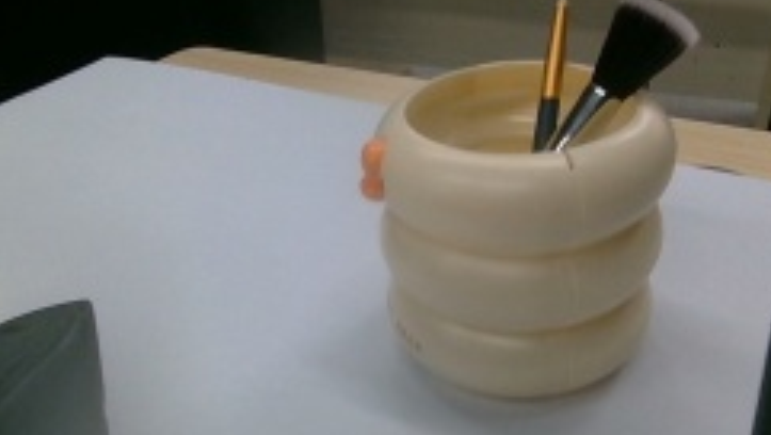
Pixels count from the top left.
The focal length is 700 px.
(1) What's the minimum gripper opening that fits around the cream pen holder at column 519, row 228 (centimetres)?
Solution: About 9.2 cm across.
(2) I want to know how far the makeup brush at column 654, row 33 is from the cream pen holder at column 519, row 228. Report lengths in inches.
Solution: The distance is about 3.0 in.
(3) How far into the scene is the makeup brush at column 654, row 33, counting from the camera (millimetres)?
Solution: The camera is 217 mm from the makeup brush at column 654, row 33.
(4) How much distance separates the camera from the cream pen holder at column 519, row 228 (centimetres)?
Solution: I'd say 20.9 cm.
